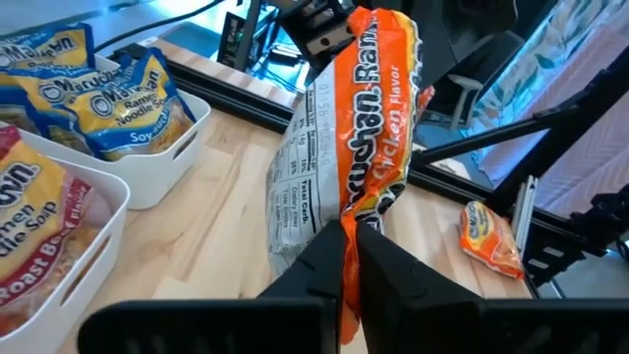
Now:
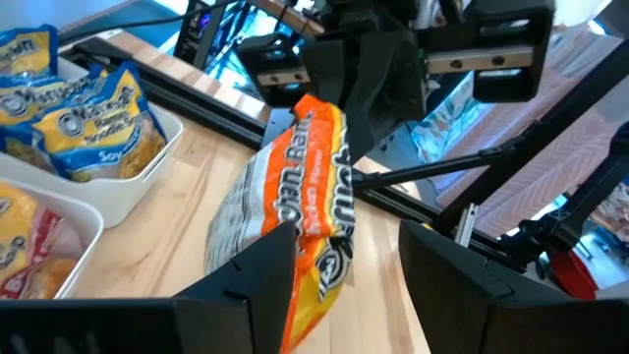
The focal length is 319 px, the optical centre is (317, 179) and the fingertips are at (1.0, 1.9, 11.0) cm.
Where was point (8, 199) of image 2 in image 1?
[38, 165]
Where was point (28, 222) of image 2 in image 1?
[58, 188]
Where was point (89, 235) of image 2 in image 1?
[118, 203]
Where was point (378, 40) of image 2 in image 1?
out of view
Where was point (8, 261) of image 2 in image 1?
[39, 222]
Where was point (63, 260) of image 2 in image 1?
[95, 229]
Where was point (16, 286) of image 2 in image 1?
[50, 251]
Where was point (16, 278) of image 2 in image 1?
[50, 243]
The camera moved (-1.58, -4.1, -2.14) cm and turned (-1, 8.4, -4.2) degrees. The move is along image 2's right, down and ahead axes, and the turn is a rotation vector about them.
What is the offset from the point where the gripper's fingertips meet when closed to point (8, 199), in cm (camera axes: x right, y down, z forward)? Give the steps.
Same point in image 1: (38, 165)
Lens distortion: small
Without the rotation = (38, 165) rotated by (1, -8.4, 4.2) degrees = (-56, 131)
Shift in y = 131 − 199 = -68 px
Pixels from centre = 131 − 179 = -48 px
Depth = (focal length × move down − pixels from centre × move ahead) ÷ shift = (319 × (-4.1) − (-48) × (-2.14)) ÷ (-68) = (-1307.9 − 102.72) ÷ (-68) = -1410.62 ÷ (-68) = 20.7 cm
Right of the camera ≈ -20.3 cm
Down from the camera ≈ 1.3 cm
Offset = (right, down, depth) − fingertips = (-20.3, 1.3, 20.7) − (1.0, 1.9, 11.0) = (-21.3, -0.6, 9.7) cm
Between the fingers? no
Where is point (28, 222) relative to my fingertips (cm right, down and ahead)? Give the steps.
Same point in image 1: (58, 188)
Lens distortion: small
Without the rotation = (58, 188) rotated by (1, -8.4, 4.2) degrees = (-31, 160)
Shift in y = 160 − 222 = -62 px
Pixels from centre = 160 − 179 = -19 px
Depth = (focal length × move down − pixels from centre × move ahead) ÷ shift = (319 × (-4.1) − (-19) × (-2.14)) ÷ (-62) = (-1307.9 − 40.66) ÷ (-62) = -1348.56 ÷ (-62) = 21.8 cm
Right of the camera ≈ -20.0 cm
Down from the camera ≈ 3.0 cm
Offset = (right, down, depth) − fingertips = (-20.0, 3.0, 21.8) − (1.0, 1.9, 11.0) = (-21.0, 1.1, 10.8) cm
Between the fingers? no
